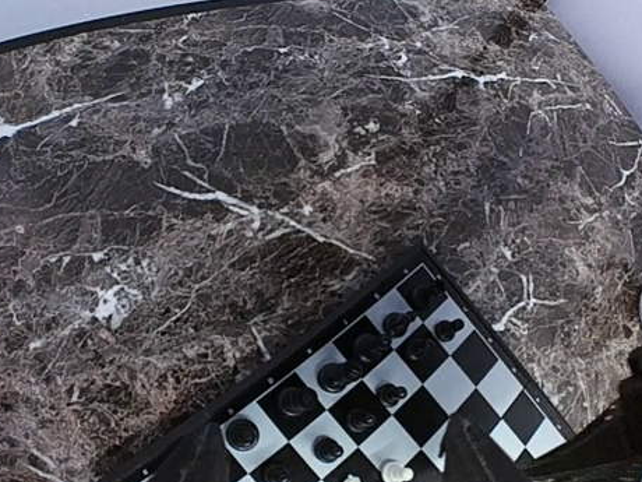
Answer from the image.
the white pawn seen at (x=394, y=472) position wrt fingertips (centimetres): right 4, down 18 and forward 11
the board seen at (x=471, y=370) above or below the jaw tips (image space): above
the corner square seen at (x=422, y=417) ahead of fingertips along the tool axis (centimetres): 14
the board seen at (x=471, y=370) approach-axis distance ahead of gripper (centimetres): 18
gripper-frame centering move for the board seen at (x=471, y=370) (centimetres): right 10 and down 16
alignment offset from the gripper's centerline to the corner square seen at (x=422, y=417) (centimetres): right 6 and down 17
